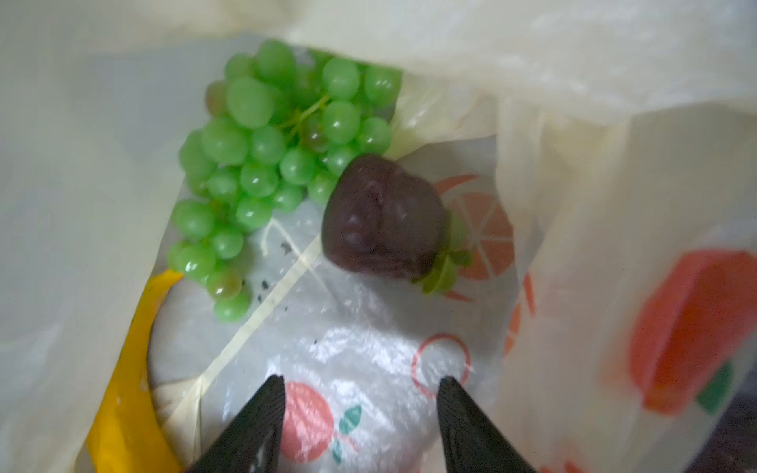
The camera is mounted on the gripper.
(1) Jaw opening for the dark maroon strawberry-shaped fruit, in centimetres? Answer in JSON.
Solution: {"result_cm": 5.1}
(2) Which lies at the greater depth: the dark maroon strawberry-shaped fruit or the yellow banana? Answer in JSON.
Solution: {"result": "yellow banana"}
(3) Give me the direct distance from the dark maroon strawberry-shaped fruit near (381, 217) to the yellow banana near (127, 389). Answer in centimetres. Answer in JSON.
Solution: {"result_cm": 18.5}
